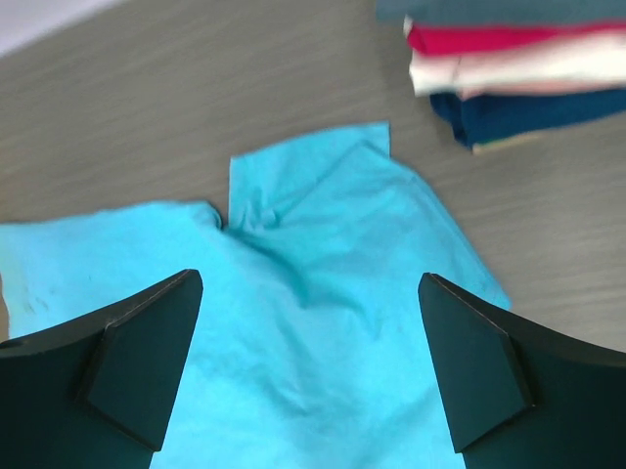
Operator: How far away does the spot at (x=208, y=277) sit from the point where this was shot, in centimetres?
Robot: 41.9 cm.
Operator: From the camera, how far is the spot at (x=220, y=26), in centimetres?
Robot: 40.6 cm.
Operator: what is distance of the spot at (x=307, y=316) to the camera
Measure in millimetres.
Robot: 388 mm.
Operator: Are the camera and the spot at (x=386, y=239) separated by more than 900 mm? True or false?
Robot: False.
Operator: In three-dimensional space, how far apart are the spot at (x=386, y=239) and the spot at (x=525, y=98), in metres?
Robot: 0.160 m.
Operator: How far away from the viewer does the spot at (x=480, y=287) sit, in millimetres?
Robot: 340 mm.
